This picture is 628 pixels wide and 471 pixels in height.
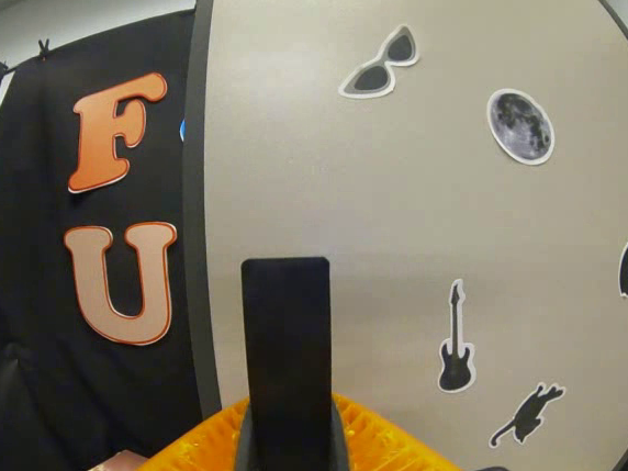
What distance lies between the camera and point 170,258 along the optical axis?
67.5 centimetres

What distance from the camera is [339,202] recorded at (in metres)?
0.158

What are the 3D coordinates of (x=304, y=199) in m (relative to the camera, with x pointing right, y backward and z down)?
(-0.004, -0.157, -0.018)

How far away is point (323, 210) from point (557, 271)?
0.427 ft

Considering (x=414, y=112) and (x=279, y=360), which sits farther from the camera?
(x=414, y=112)

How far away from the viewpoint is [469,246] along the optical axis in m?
0.158

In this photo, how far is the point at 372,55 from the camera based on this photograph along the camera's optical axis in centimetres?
16.1

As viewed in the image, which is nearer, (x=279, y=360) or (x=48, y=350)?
(x=279, y=360)

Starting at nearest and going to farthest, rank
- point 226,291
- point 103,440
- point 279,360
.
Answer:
point 279,360
point 226,291
point 103,440

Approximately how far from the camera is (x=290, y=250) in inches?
6.11

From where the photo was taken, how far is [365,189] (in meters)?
0.158

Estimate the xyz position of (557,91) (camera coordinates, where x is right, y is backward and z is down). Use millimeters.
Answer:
(148, -164, -101)

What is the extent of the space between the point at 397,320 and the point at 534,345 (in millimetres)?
83

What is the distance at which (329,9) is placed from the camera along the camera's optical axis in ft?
0.533

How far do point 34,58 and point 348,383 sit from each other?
1284 mm

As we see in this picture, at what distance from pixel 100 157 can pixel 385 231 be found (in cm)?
77.9

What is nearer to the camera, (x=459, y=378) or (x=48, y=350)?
(x=459, y=378)

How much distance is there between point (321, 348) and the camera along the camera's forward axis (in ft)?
0.408

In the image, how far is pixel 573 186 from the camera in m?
0.162

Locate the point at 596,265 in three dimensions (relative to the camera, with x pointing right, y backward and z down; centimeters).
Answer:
(16.3, -15.9, 1.7)

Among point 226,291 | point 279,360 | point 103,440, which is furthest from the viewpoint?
point 103,440

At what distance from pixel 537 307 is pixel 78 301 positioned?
2.785ft

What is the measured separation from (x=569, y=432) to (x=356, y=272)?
19.6 centimetres
